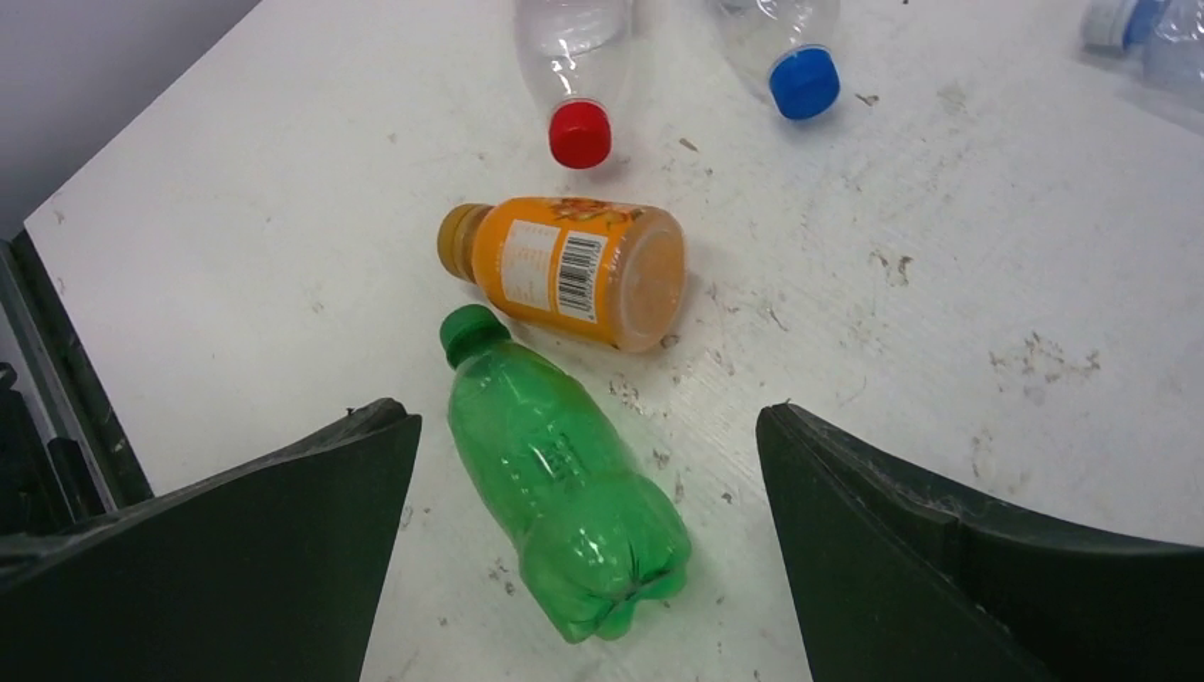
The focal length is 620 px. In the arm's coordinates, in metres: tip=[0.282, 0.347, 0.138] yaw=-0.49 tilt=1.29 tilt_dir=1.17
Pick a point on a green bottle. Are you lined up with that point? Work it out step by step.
Green bottle: pixel (587, 517)
Going straight down, the gripper lands at: (650, 477)
Error right in the image ≈ -0.022 m
Error up in the image ≈ -0.015 m
Image right, in the arm's axes = (cos(yaw), sin(yaw)) = (cos(-0.49), sin(-0.49)) = (0.882, -0.471)
Image up, in the arm's axes = (-sin(yaw), cos(yaw)) = (0.471, 0.882)
Move = error right × image right + error up × image up = -0.022 × (0.882, -0.471) + (-0.015) × (0.471, 0.882) = (-0.026, -0.003) m
Goal = tip + move = (0.282, 0.347) + (-0.026, -0.003) = (0.256, 0.344) m
Distance to move = √((-0.026)² + (-0.003)²) = 0.026 m
Lined up (within 0.02 m)? 0.026 ≥ 0.02, so no
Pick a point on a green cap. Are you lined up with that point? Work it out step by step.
Green cap: pixel (470, 327)
Going straight down, the gripper lands at: (650, 477)
Error right in the image ≈ -0.086 m
Error up in the image ≈ 0.076 m
Image right, in the arm's axes = (cos(yaw), sin(yaw)) = (cos(-0.49), sin(-0.49)) = (0.882, -0.471)
Image up, in the arm's axes = (-sin(yaw), cos(yaw)) = (0.471, 0.882)
Move = error right × image right + error up × image up = -0.086 × (0.882, -0.471) + 0.076 × (0.471, 0.882) = (-0.040, 0.108) m
Goal = tip + move = (0.282, 0.347) + (-0.040, 0.108) = (0.242, 0.455) m
Distance to move = √((-0.040)² + 0.108²) = 0.115 m
Lined up (within 0.02 m)? 0.115 ≥ 0.02, so no
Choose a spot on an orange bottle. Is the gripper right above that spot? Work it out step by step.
Orange bottle: pixel (574, 262)
Going straight down, the gripper lands at: (650, 477)
Error right in the image ≈ -0.025 m
Error up in the image ≈ 0.082 m
Image right, in the arm's axes = (cos(yaw), sin(yaw)) = (cos(-0.49), sin(-0.49)) = (0.882, -0.471)
Image up, in the arm's axes = (-sin(yaw), cos(yaw)) = (0.471, 0.882)
Move = error right × image right + error up × image up = -0.025 × (0.882, -0.471) + 0.082 × (0.471, 0.882) = (0.017, 0.084) m
Goal = tip + move = (0.282, 0.347) + (0.017, 0.084) = (0.299, 0.431) m
Distance to move = √(0.017² + 0.084²) = 0.086 m
Lined up (within 0.02 m)? 0.086 ≥ 0.02, so no
